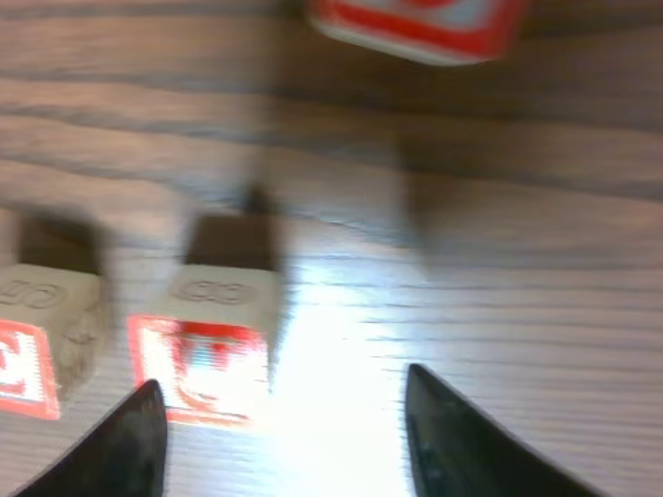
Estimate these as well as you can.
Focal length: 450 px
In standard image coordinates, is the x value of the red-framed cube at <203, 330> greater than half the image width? No.
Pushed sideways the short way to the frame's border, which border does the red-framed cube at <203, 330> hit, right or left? Left.
